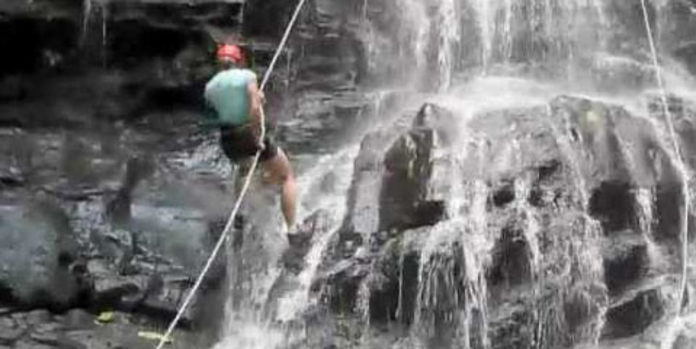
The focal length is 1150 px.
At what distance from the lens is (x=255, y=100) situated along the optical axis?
932 cm

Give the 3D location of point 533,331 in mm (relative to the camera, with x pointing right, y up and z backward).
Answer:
(1515, -1279, -9414)

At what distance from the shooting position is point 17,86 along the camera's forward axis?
14.1 metres

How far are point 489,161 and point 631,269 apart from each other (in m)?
1.62

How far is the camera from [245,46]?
1386 cm

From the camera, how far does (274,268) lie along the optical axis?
34.8 feet

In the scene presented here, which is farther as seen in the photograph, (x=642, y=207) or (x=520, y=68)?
(x=520, y=68)

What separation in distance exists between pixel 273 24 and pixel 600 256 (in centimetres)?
594

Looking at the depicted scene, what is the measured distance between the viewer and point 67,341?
32.6 feet

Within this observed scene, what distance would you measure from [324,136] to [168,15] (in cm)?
259

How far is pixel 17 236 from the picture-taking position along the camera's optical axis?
1127 cm

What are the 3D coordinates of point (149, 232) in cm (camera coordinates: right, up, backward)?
(-198, -58, -1153)

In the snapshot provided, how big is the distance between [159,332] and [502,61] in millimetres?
5928

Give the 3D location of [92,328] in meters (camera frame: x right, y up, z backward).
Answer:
(-2.26, -1.36, -10.22)

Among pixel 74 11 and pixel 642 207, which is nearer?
pixel 642 207

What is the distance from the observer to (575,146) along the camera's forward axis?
34.7ft

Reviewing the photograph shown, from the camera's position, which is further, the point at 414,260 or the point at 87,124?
the point at 87,124

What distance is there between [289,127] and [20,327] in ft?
13.6

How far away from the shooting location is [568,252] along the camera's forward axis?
9883 millimetres

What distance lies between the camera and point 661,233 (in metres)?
10.3

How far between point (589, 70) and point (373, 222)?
459 centimetres
